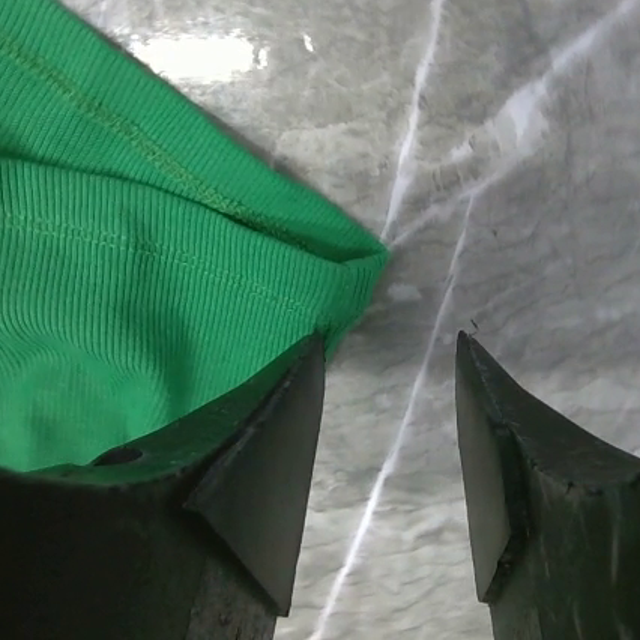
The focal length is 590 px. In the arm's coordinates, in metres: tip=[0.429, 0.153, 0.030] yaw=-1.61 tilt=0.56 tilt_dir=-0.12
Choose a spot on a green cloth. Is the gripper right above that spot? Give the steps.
Green cloth: pixel (117, 263)
Spot straight below the gripper: (387, 324)
Gap right in the image ≈ -0.065 m
Gap up in the image ≈ 0.023 m
Image right, in the arm's axes = (cos(yaw), sin(yaw)) = (cos(-1.61), sin(-1.61)) = (-0.039, -0.999)
Image up, in the arm's axes = (-sin(yaw), cos(yaw)) = (0.999, -0.039)
Move = gap right × image right + gap up × image up = -0.065 × (-0.039, -0.999) + 0.023 × (0.999, -0.039) = (0.026, 0.064) m
Goal = tip + move = (0.429, 0.153) + (0.026, 0.064) = (0.455, 0.217) m
Length of the move = √(0.026² + 0.064²) = 0.069 m
Lined up (within 0.02 m)? 0.069 ≥ 0.02, so no
